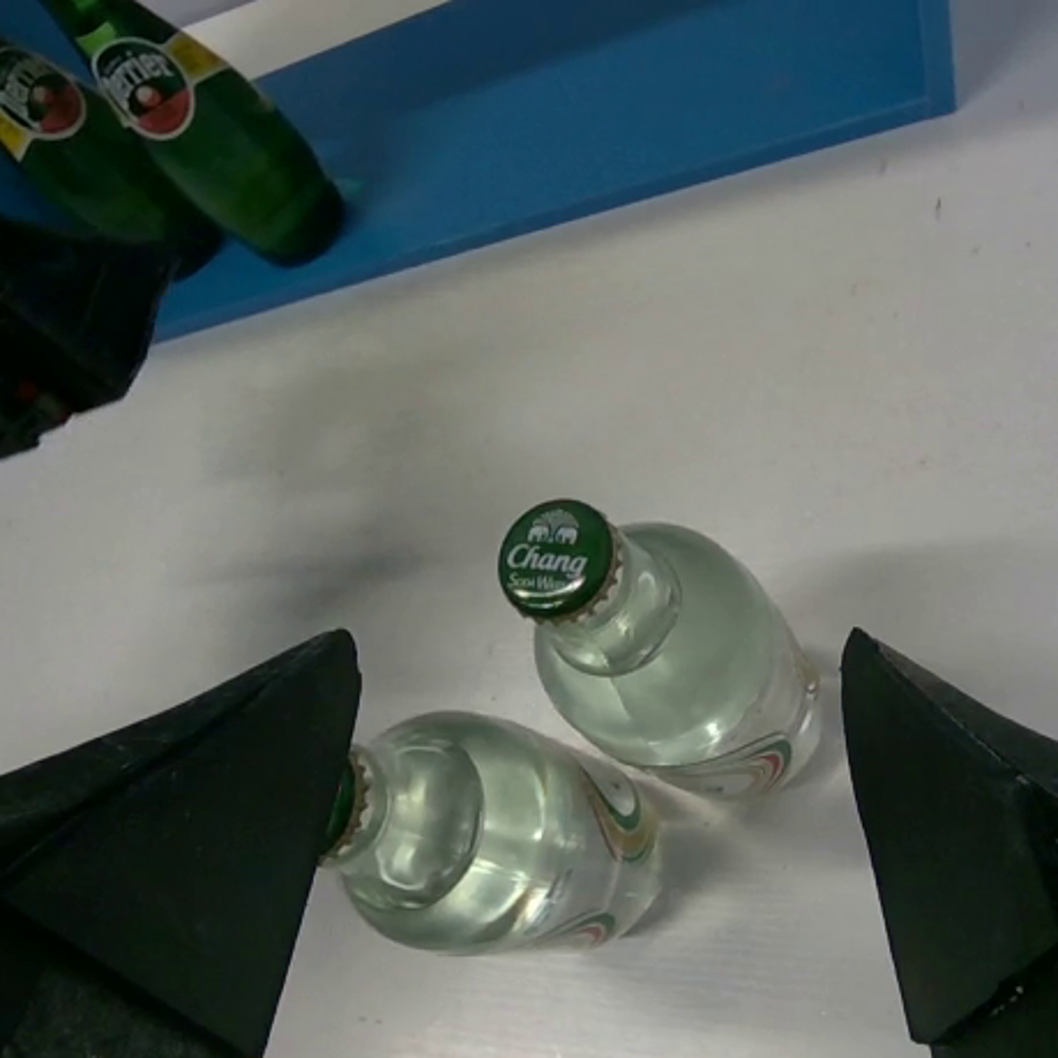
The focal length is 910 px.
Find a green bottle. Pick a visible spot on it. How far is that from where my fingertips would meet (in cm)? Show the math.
Where the fingertips would meet: pixel (595, 661), depth ≈ 14.9 cm
Green bottle: pixel (217, 137), depth ≈ 44.0 cm
Forward = object depth - fingertip depth = 44.0 - 14.9 = 29.1 cm
Right of the fingertips ≈ -19.5 cm
Down from the fingertips ≈ -22.0 cm
Straight-line distance = sqrt(forward^2 + right^2 + down^2) = sqrt(29.1^2 + (-19.5)^2 + (-22.0)^2) = 41.4 cm
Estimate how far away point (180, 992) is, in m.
0.094
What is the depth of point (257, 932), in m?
0.112
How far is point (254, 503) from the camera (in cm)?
47.1
